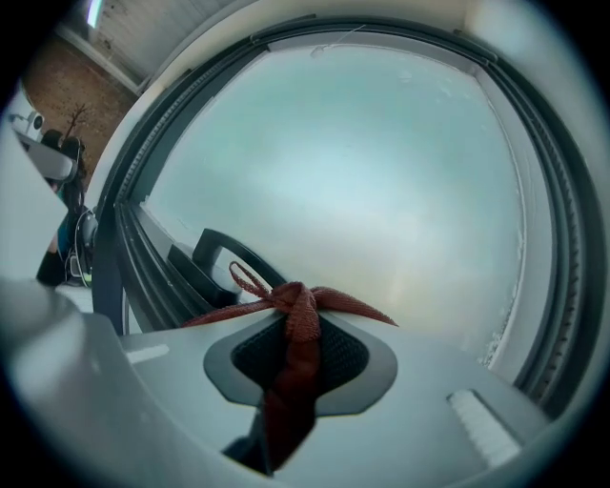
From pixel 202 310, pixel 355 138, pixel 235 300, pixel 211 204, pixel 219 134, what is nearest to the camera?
pixel 202 310

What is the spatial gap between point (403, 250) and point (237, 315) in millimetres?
147

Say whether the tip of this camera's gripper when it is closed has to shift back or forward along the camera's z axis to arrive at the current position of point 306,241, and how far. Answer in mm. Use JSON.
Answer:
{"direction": "forward", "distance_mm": 36}

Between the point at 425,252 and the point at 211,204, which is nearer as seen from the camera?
the point at 425,252

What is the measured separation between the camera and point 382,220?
129mm

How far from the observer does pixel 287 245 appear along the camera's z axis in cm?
14.7

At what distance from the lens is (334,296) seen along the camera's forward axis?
0.095 metres

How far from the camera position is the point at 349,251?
13.2cm

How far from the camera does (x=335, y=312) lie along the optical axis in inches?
3.54

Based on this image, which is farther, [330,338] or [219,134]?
[219,134]

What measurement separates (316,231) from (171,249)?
0.178m

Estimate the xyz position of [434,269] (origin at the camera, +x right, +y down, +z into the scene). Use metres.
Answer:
(0.124, 0.029, 0.109)

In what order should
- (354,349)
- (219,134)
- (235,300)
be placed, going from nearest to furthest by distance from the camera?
(354,349) → (235,300) → (219,134)

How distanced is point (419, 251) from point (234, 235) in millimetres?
201

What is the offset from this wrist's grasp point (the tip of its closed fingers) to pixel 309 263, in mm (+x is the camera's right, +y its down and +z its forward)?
(12, -29, 32)

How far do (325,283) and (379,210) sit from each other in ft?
0.292

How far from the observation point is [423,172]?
0.126 m

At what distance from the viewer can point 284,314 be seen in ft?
0.293

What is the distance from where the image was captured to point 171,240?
0.196 m

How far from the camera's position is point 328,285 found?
13.0cm

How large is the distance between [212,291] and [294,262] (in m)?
0.083

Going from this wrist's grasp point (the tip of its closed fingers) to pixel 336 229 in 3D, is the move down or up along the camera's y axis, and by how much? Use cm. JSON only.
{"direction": "up", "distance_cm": 6.3}

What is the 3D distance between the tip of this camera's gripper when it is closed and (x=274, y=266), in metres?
0.052

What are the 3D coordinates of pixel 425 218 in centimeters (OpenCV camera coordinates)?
(12.1, -2.0, 11.9)

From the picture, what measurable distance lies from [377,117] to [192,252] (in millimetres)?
300

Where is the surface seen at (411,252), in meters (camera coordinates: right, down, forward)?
(0.101, 0.012, 0.117)

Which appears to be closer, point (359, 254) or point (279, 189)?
point (359, 254)
